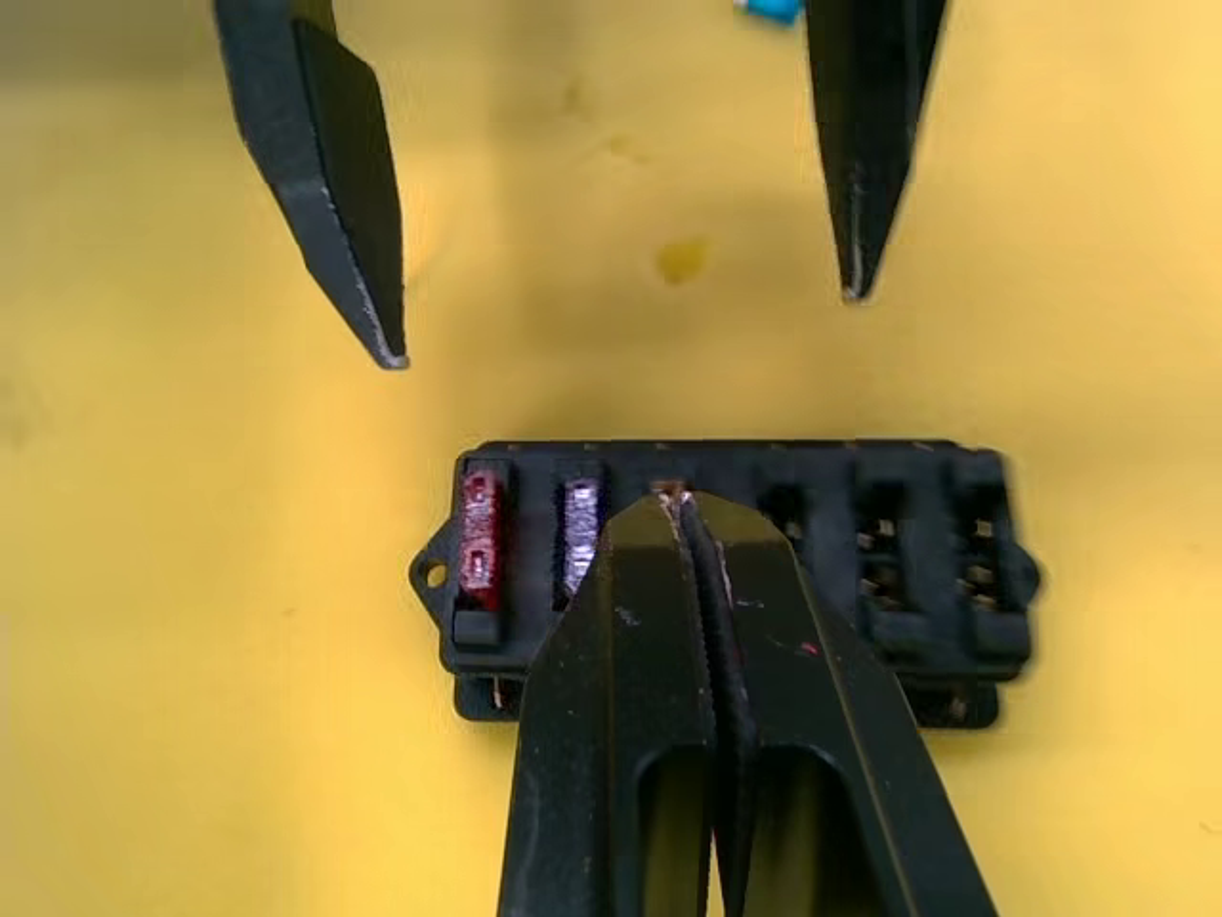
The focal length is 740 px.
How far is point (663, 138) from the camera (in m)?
0.169
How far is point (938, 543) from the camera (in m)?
0.113
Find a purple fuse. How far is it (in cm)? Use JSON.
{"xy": [583, 491], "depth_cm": 11.9}
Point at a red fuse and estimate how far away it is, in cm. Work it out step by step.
Position in the image: (482, 488)
Edge pixels: (481, 470), (481, 606)
Span in the image = 606 - 470 = 136 px
Real span: about 2.1 cm
Depth = focal length * real span / span in the image = 740 * 2.1 / 136 = 11.4 cm
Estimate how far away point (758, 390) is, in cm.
14.6
